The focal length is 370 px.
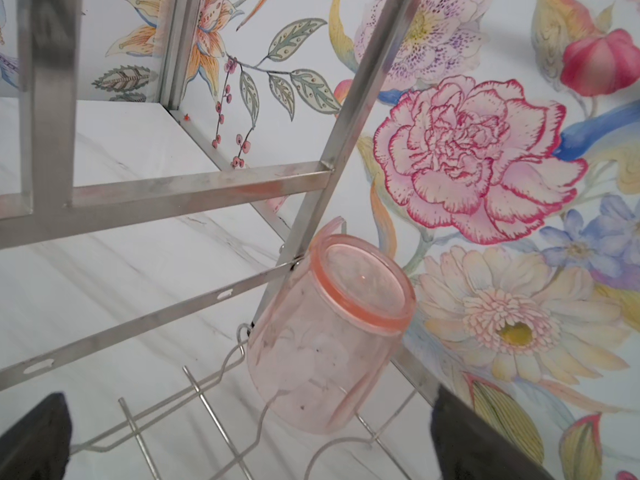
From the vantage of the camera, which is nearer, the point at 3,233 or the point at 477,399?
the point at 3,233

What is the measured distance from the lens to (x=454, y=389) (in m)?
0.378

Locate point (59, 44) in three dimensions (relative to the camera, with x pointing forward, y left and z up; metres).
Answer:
(0.080, 0.066, 0.047)

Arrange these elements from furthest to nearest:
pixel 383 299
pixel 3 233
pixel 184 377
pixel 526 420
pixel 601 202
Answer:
pixel 526 420
pixel 601 202
pixel 184 377
pixel 383 299
pixel 3 233

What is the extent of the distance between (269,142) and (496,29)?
26.6 centimetres

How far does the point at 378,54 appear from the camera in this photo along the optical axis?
19.1 centimetres

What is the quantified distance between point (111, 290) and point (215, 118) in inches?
13.49

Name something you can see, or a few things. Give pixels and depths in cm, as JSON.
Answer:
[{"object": "dish rack", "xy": [48, 34], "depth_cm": 7.7}]

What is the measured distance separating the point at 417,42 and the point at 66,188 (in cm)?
33.1

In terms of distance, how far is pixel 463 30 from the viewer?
321 millimetres

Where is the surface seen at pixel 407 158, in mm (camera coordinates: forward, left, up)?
(371, -79, 75)

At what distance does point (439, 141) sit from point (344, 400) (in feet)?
0.784

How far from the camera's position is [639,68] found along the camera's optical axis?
0.271 metres

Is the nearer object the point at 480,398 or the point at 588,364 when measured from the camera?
the point at 588,364

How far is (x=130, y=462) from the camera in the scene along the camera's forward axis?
200 mm

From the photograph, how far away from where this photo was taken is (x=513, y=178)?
0.323m

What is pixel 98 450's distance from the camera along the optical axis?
7.74 inches

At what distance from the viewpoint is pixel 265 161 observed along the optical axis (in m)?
0.484
